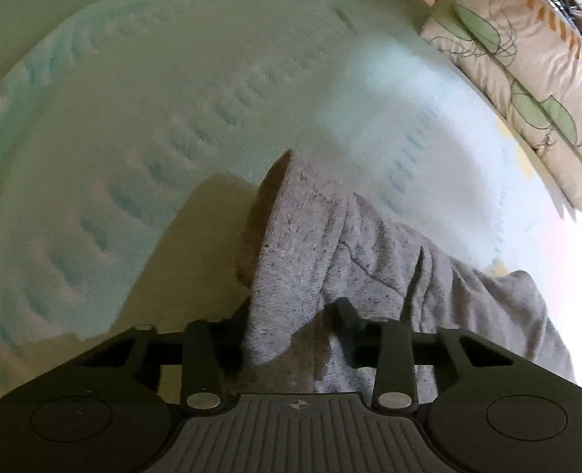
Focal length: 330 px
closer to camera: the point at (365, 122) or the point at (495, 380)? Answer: the point at (495, 380)
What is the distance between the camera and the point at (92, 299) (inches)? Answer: around 5.1 in
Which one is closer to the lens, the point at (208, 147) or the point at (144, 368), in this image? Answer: the point at (144, 368)
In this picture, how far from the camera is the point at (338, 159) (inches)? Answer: around 9.4 in
